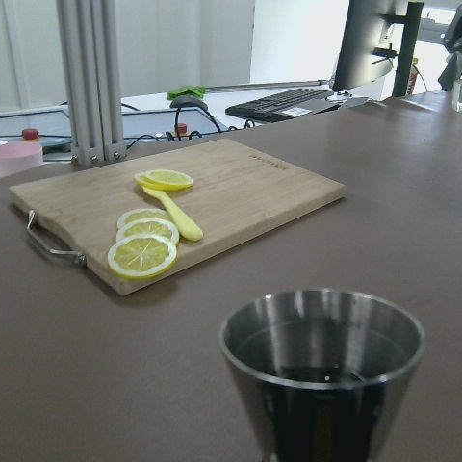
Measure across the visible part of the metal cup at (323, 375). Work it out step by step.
Physical span ≈ 3.7 cm
Opposite edges: (233, 375), (410, 375)
Span in pixels = 410 − 233 = 177 px
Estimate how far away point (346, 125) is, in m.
0.915
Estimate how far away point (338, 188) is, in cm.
58.5
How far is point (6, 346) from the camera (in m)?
0.322
